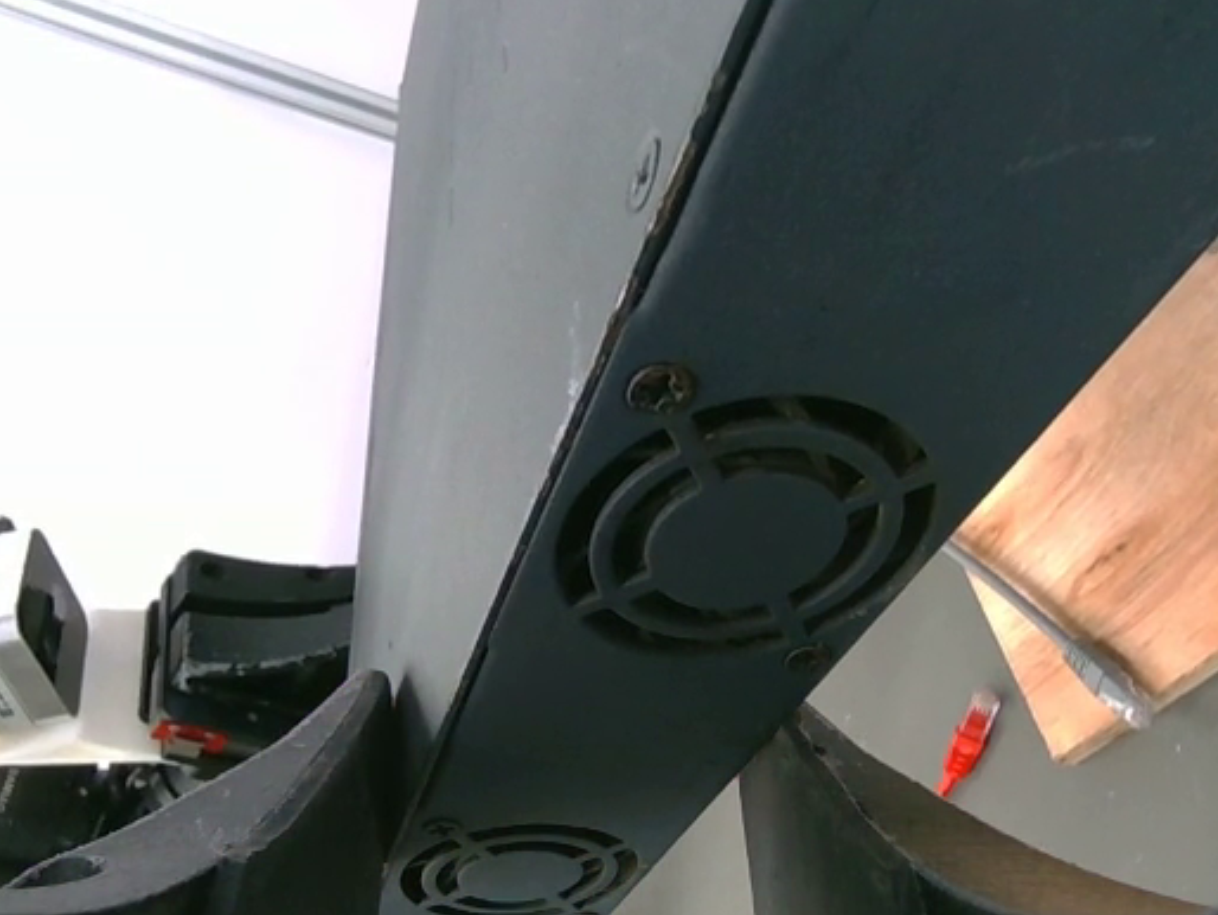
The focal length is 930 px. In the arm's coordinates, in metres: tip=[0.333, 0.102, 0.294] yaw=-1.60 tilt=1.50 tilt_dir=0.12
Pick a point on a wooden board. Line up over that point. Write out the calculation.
Wooden board: at (1178, 517)
Going straight down, the gripper lands at: (578, 688)
Offset right in the picture ≈ -0.046 m (as if seen from straight overhead; perspective puts the point's pixel right of the landing spot)
Offset up in the picture ≈ 0.136 m
Picture right, in the arm's axes = (cos(yaw), sin(yaw)) = (cos(-1.60), sin(-1.60)) = (-0.029, -1.000)
Picture up, in the arm's axes = (-sin(yaw), cos(yaw)) = (1.000, -0.029)
Move = offset right · picture right + offset up · picture up = -0.046 · (-0.029, -1.000) + 0.136 · (1.000, -0.029) = (0.137, 0.042) m
New position = tip + move = (0.333, 0.102) + (0.137, 0.042) = (0.470, 0.144) m
Length of the move = √(0.137² + 0.042²) = 0.143 m
Lined up before the move (within 0.02 m)? 0.143 ≥ 0.02, so no
